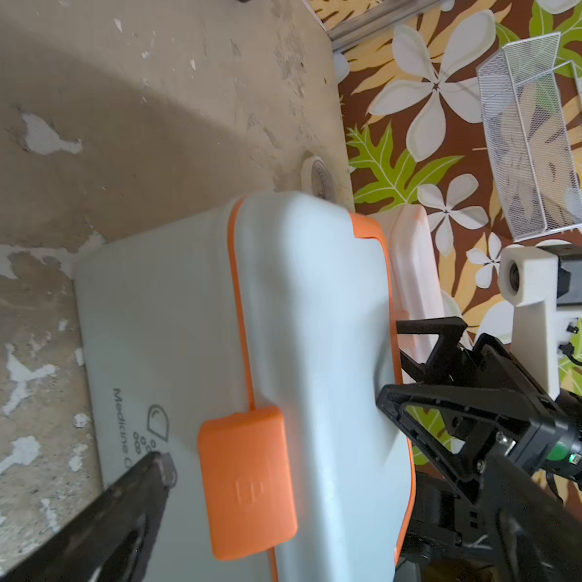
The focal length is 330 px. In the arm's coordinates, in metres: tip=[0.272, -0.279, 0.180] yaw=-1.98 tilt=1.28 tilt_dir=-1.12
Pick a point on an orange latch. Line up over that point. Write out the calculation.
Orange latch: pixel (247, 483)
Where the gripper would land: (12, 448)
Offset right in the picture ≈ 0.014 m
Offset up in the picture ≈ -0.008 m
Picture right, in the arm's axes = (cos(yaw), sin(yaw)) = (cos(-1.98), sin(-1.98)) = (-0.398, -0.917)
Picture up, in the arm's axes = (-sin(yaw), cos(yaw)) = (0.917, -0.398)
Move = offset right × picture right + offset up × picture up = 0.014 × (-0.398, -0.917) + (-0.008) × (0.917, -0.398) = (-0.013, -0.010) m
New position = tip + move = (0.272, -0.279) + (-0.013, -0.010) = (0.259, -0.289) m
Distance to move = √((-0.013)² + (-0.010)²) = 0.016 m
Lined up already (within 0.02 m)? 0.016 < 0.02, so yes
